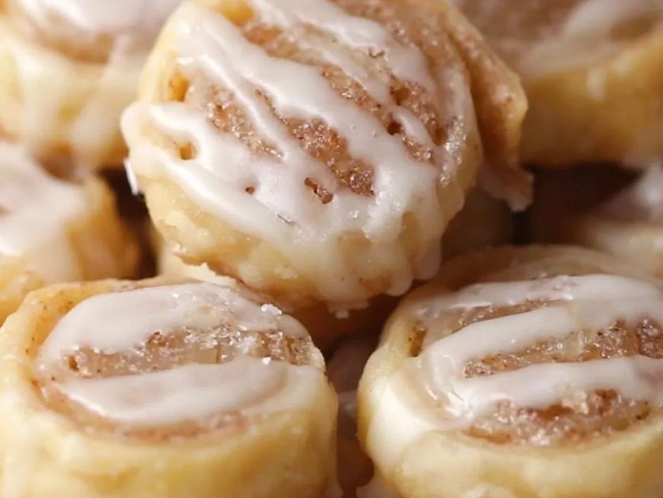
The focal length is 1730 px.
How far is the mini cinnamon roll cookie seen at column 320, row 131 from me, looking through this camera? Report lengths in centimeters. About 17.9 centimeters
